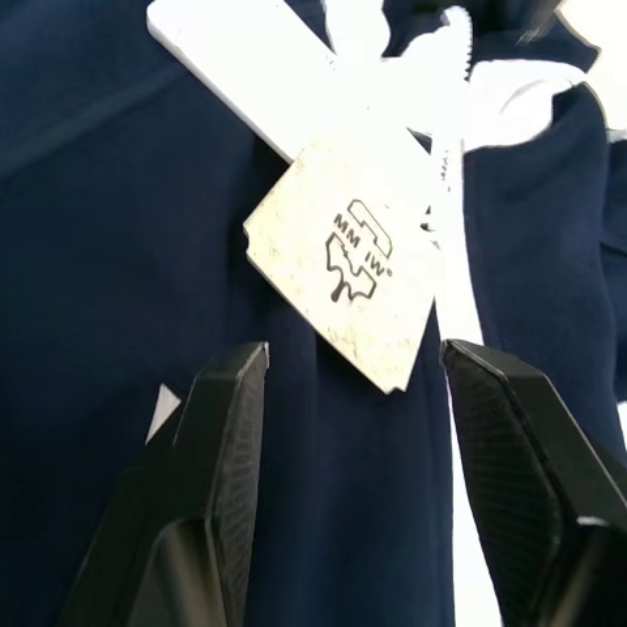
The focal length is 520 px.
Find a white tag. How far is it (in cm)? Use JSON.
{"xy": [335, 241], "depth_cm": 13.6}
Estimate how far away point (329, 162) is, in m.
0.146
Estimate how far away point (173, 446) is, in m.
0.068
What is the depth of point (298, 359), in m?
0.123
